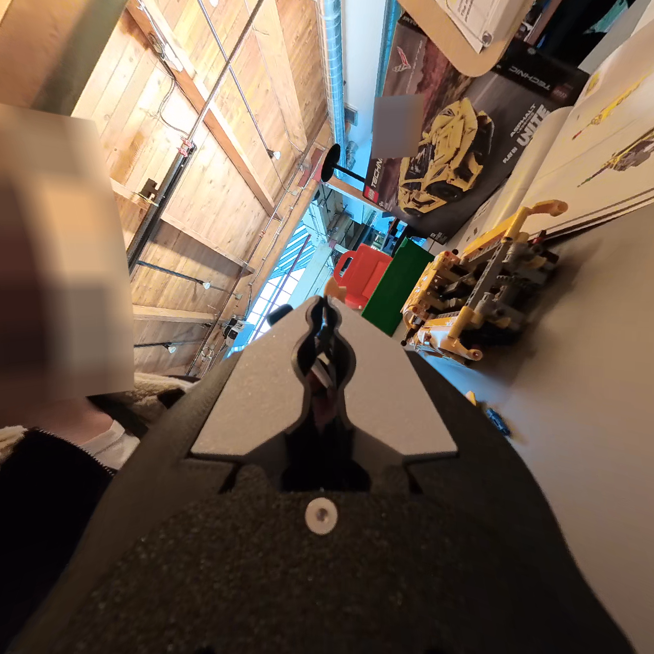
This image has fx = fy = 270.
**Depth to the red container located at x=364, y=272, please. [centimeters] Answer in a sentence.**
The red container located at x=364, y=272 lies at roughly 132.2 cm from the camera.

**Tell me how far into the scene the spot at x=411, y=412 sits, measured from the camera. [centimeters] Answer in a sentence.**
Seen from the camera, the spot at x=411, y=412 lies at a depth of 7.3 cm.

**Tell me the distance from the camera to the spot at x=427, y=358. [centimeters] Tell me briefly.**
The spot at x=427, y=358 is at a depth of 37.1 cm.

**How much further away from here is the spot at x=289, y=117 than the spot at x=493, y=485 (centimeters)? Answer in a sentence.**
The spot at x=289, y=117 is farther from the camera than the spot at x=493, y=485 by 431.1 cm.

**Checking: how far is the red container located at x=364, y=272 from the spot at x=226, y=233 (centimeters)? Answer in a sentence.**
The actual distance between the red container located at x=364, y=272 and the spot at x=226, y=233 is close to 406.6 cm.

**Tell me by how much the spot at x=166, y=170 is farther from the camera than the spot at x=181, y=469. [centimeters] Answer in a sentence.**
The range offset of the spot at x=166, y=170 beyond the spot at x=181, y=469 is 295.9 cm.

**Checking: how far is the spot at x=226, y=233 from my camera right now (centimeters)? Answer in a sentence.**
The spot at x=226, y=233 has a depth from the camera of 466.2 cm.

